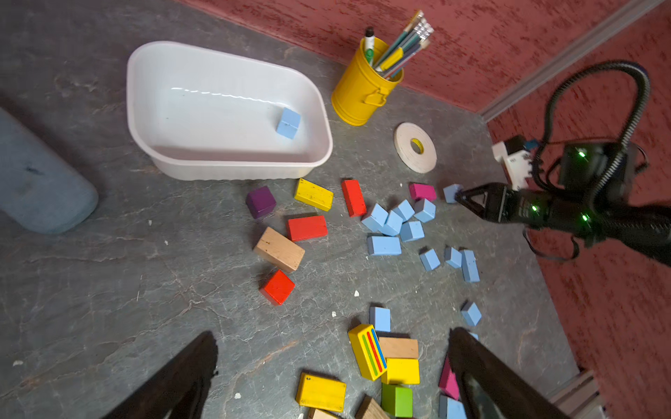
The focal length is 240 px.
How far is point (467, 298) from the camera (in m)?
0.475
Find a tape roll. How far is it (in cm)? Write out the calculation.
Location: (409, 136)
Endpoints: (400, 124), (429, 170)
Size in pixels = √((429 - 400)² + (170 - 124)²) = 54 px
Actual size ≈ 12.3 cm
Distance from the camera = focal length · actual size / size in pixels = 240 · 12.3 / 54 = 54.7 cm
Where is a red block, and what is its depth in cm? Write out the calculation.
Location: (308, 227)
Endpoints: (288, 231), (326, 224)
Size in pixels = √((326 - 288)² + (231 - 224)²) = 39 px
Actual size ≈ 6.0 cm
Distance from the camera = focal length · actual size / size in pixels = 240 · 6.0 / 39 = 36.9 cm
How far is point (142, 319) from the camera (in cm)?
24.6
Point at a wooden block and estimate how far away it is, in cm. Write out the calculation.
Location: (276, 248)
Endpoints: (260, 238), (299, 263)
Size in pixels = √((299 - 260)² + (263 - 238)²) = 46 px
Actual size ≈ 5.8 cm
Distance from the camera = focal length · actual size / size in pixels = 240 · 5.8 / 46 = 30.3 cm
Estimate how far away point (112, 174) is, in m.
0.276
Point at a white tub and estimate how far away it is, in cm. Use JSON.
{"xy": [208, 99], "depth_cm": 36.0}
